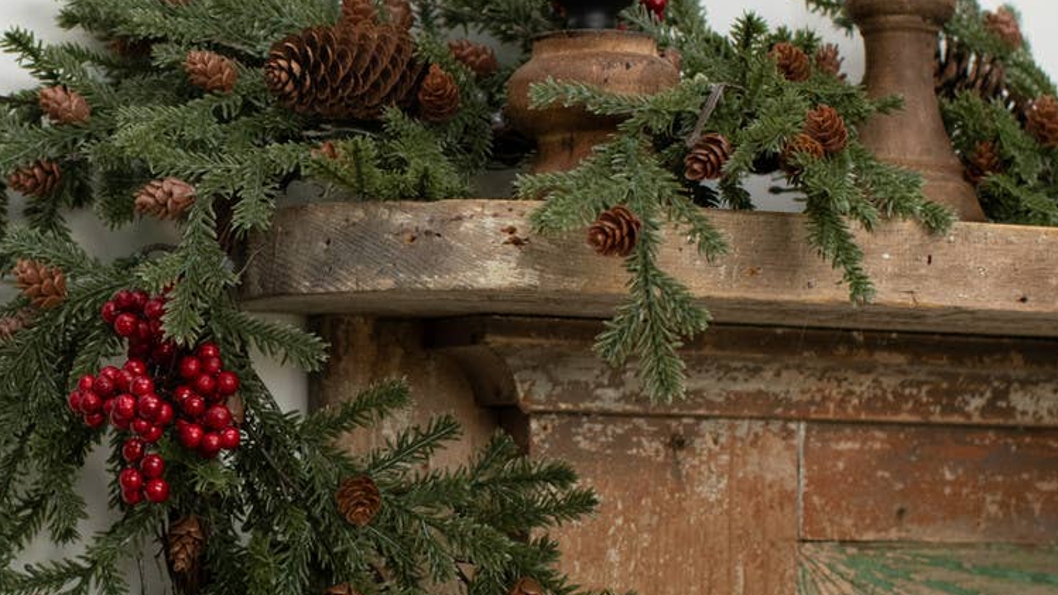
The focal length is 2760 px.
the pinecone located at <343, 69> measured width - 1.5 inches.
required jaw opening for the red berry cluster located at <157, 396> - 2.7 inches.
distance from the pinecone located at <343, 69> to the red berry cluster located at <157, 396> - 6.1 inches.
